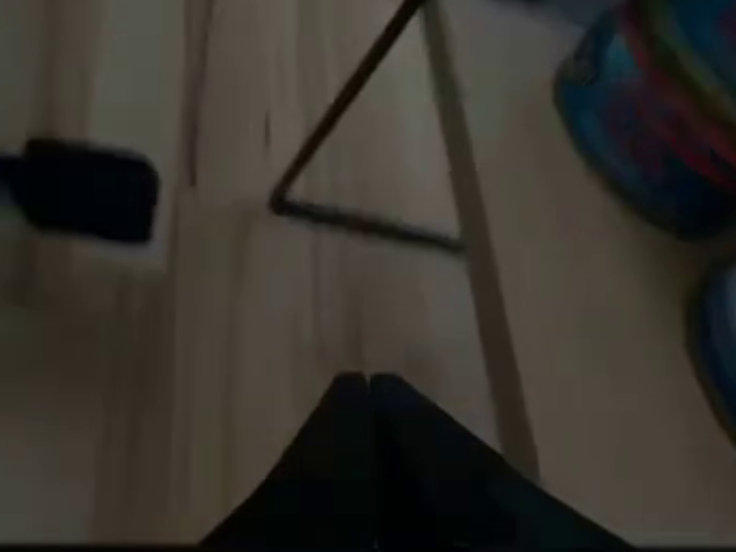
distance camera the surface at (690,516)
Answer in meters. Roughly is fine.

0.17 meters

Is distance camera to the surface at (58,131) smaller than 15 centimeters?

no

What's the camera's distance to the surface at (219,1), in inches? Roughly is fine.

16 inches

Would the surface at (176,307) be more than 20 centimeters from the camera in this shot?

yes

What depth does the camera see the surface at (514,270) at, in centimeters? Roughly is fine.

18 centimeters

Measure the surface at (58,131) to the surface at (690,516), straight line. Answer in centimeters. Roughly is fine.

28 centimeters

